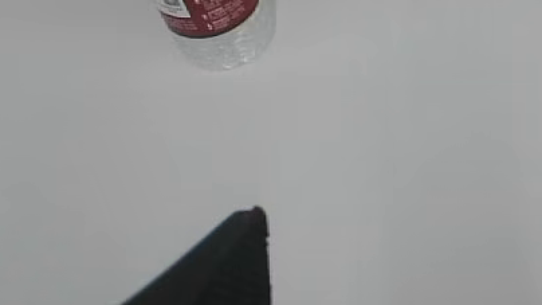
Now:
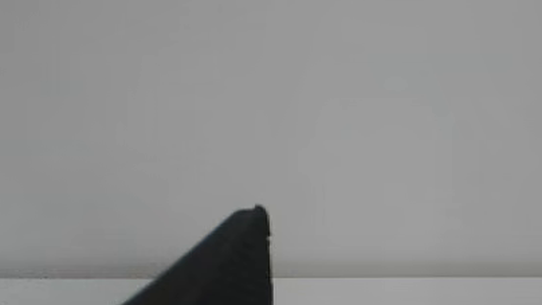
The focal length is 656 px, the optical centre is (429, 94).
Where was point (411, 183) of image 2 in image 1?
out of view
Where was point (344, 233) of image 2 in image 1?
out of view
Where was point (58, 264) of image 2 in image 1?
out of view
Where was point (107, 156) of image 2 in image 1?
out of view
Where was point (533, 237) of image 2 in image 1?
out of view
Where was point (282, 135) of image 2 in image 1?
out of view
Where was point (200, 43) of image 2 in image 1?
out of view
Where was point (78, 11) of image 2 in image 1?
out of view
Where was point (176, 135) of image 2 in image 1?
out of view
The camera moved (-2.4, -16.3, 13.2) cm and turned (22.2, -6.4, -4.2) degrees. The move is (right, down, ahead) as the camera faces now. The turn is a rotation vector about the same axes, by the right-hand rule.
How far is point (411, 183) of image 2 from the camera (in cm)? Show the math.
In image 1: out of view, so can't triangulate
Estimated depth ≈ 50.9 cm
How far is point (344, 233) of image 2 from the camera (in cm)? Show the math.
In image 1: out of view, so can't triangulate
Estimated depth ≈ 54.1 cm
